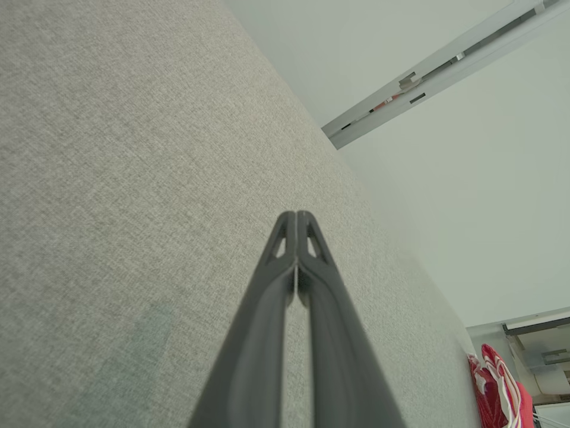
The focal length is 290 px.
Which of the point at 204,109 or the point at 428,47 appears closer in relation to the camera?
the point at 204,109

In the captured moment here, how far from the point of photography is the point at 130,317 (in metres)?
0.14

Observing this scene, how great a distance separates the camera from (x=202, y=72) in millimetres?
239

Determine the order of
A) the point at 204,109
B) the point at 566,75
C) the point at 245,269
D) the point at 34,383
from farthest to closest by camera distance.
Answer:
the point at 566,75 > the point at 204,109 > the point at 245,269 > the point at 34,383

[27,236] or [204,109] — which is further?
[204,109]

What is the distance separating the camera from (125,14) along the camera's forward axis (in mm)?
199

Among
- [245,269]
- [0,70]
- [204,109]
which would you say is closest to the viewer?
[0,70]

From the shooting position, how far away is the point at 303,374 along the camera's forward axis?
0.20 m

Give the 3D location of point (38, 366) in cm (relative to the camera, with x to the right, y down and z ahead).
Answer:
(-9.4, 5.9, 10.8)

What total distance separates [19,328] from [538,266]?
120.0 centimetres

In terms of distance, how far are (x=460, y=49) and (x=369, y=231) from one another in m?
0.47

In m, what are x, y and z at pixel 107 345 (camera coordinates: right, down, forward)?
(-0.078, 0.058, 0.127)

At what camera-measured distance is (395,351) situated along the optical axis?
302mm

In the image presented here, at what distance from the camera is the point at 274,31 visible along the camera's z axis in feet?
1.96

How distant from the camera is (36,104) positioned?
0.14 m

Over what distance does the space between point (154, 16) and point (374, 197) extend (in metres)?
0.72

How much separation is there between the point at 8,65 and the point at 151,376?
16.4cm

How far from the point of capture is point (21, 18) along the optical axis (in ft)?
0.47

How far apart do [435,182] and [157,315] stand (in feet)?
2.60

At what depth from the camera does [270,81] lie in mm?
339

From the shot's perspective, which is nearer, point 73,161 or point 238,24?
point 73,161

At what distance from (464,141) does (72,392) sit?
0.81 meters

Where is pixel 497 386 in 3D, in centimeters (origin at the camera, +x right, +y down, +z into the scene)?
(34.8, 28.1, 45.8)
